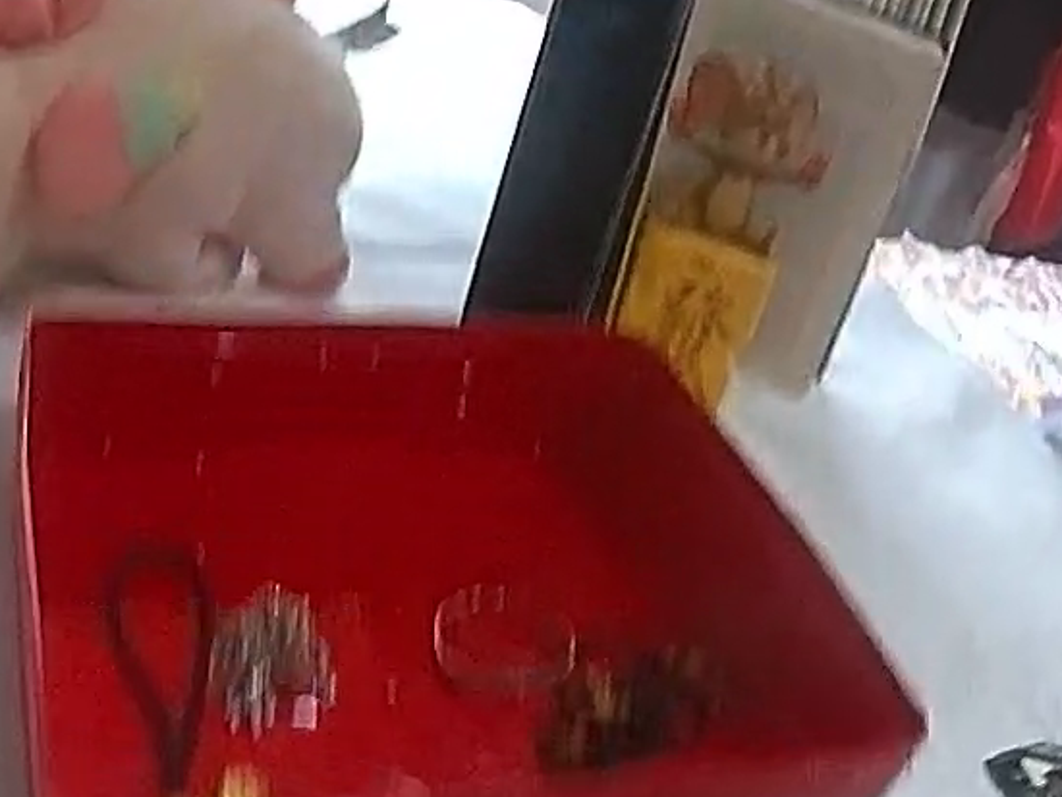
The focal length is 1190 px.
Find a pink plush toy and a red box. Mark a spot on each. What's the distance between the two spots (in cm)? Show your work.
Pink plush toy: at (149, 122), depth ≈ 44.1 cm
Red box: at (373, 469), depth ≈ 47.9 cm
Difference in the image plane ≈ 16.6 cm
Depth difference = 47.9 - 44.1 = 3.8 cm
Total distance = √(difference in the image plane² + depth difference²) = √(16.6² + 3.8²) = 17.0 cm
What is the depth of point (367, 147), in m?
0.767
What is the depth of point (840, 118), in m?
0.540
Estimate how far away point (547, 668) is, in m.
0.413
